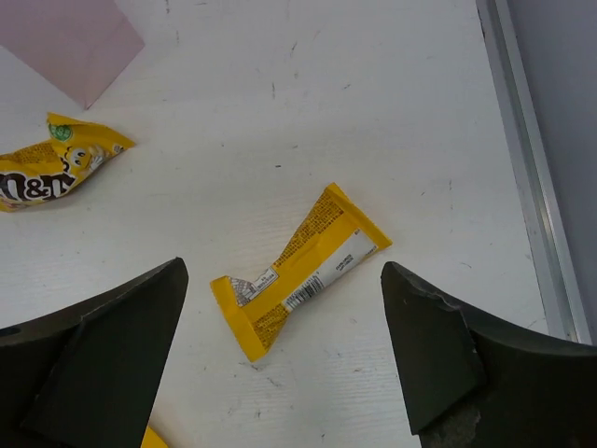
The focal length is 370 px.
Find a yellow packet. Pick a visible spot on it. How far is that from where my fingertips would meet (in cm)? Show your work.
Where the fingertips would meet: at (283, 270), depth ≈ 14.9 cm
Yellow packet: at (337, 237), depth ≈ 27.2 cm
Ahead = object depth - fingertip depth = 27.2 - 14.9 = 12.3 cm
Right of the fingertips ≈ 3.5 cm
Down from the fingertips ≈ -1.1 cm
Straight-line distance = √(ahead² + right² + down²) = √(12.3² + 3.5² + (-1.1)²) = 12.8 cm
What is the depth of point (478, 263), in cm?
28.5
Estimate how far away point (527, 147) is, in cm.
30.1
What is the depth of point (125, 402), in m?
0.099
